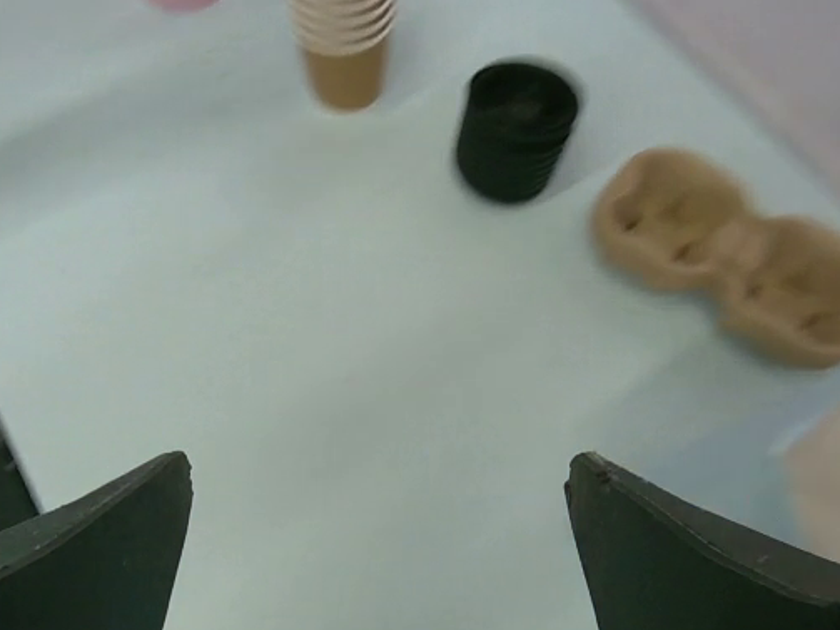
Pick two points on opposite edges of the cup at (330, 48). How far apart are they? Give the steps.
Physical size ~ 7.3 cm
Opposite edges: (299, 48), (388, 48)
Size in the image = 388 - 299 = 89 px
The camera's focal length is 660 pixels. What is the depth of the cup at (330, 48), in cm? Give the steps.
Depth = focal length * physical size / size in the image = 660 * 7.3 / 89 = 54.1 cm
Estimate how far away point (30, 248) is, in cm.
55.9
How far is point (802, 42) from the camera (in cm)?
55.6
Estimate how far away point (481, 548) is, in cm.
46.6
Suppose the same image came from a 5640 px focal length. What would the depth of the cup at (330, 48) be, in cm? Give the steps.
Depth = focal length * physical size / size in the image = 5640 * 7.3 / 89 = 462.6 cm
